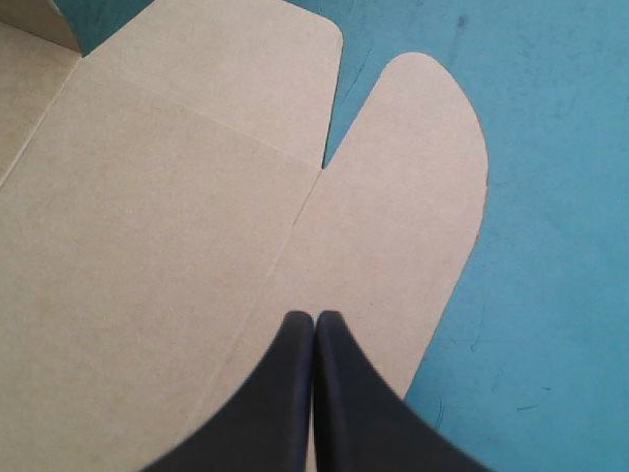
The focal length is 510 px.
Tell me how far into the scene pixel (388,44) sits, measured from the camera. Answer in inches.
approx. 13.0 in
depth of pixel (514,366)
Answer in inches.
approx. 11.1 in
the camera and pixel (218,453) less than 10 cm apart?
yes
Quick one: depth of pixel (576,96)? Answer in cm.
approx. 31.2 cm
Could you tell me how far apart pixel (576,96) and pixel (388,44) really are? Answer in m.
approx. 0.119 m
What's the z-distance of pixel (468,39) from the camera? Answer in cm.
approx. 32.6 cm
